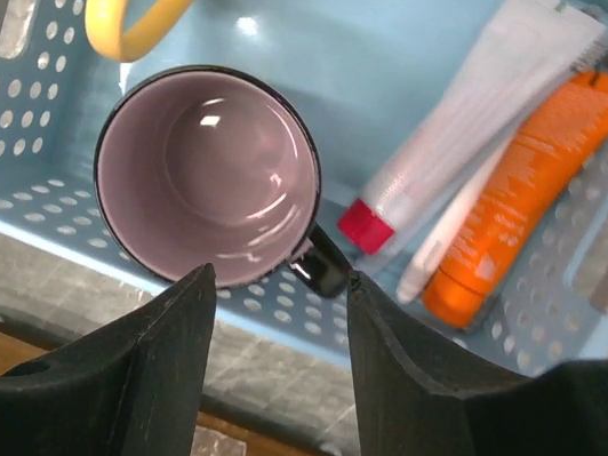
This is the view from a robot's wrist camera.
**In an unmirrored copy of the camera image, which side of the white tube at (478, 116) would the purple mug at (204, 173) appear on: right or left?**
left

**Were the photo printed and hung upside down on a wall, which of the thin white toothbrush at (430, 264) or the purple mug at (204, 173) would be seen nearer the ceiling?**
the thin white toothbrush

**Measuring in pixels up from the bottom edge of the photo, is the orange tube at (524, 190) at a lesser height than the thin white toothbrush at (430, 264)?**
no

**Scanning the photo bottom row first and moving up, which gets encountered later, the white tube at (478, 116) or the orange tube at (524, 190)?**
the white tube

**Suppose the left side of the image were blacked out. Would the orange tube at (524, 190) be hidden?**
no

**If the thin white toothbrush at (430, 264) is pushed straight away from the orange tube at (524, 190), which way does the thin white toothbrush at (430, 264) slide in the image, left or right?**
left

